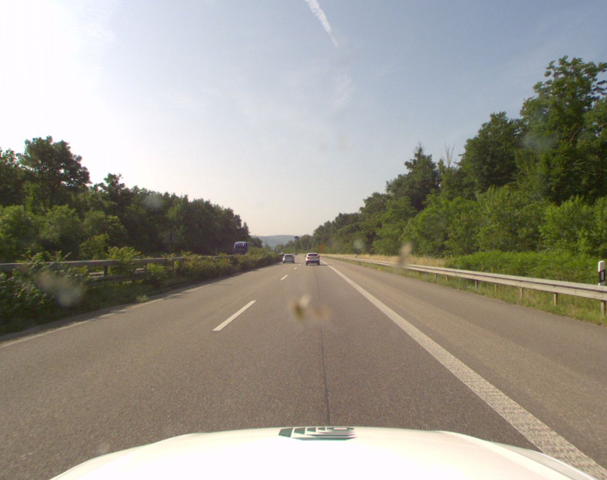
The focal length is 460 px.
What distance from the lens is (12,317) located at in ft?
33.2

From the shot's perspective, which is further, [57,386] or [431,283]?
[431,283]

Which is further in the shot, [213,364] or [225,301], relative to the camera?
[225,301]

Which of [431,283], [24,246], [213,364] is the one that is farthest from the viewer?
[24,246]

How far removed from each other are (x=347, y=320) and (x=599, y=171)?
4879 centimetres

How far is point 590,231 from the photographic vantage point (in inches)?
989

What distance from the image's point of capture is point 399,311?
39.6ft

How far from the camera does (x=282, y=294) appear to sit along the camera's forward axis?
1772 centimetres

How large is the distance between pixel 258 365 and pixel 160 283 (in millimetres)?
13629

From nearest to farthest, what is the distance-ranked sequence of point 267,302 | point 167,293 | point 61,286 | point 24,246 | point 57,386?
point 57,386 → point 61,286 → point 267,302 → point 167,293 → point 24,246

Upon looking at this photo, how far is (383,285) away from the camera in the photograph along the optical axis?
21.8m

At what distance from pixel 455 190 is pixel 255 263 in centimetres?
2990

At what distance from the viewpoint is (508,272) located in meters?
17.6

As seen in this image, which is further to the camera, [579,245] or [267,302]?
[579,245]

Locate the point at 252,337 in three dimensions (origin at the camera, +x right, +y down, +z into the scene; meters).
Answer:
(-0.93, 1.79, 8.54)

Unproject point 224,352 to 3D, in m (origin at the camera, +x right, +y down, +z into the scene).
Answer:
(-1.23, 1.74, 7.18)

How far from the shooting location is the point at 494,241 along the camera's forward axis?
3036 cm

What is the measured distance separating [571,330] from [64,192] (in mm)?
79665

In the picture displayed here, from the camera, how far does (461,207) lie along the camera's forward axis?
4830 cm

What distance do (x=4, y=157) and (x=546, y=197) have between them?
72.0 metres

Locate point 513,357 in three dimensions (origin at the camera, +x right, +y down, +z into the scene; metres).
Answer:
(3.04, 1.68, 6.56)

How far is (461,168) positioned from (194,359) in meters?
65.9

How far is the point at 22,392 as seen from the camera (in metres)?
5.32
